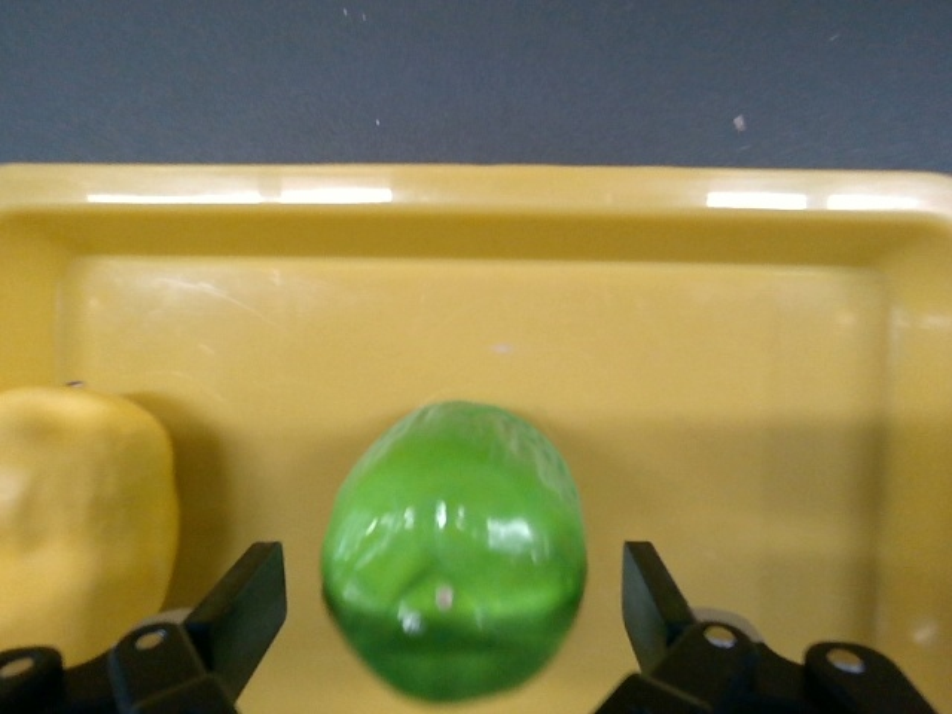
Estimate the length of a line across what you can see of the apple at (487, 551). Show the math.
Real span ≈ 6.4 cm
Edges: (322, 551), (586, 551)
Span in pixels = 586 − 322 = 264 px
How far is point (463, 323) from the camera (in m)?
0.20
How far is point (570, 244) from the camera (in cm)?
18.7
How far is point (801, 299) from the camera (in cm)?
19.2
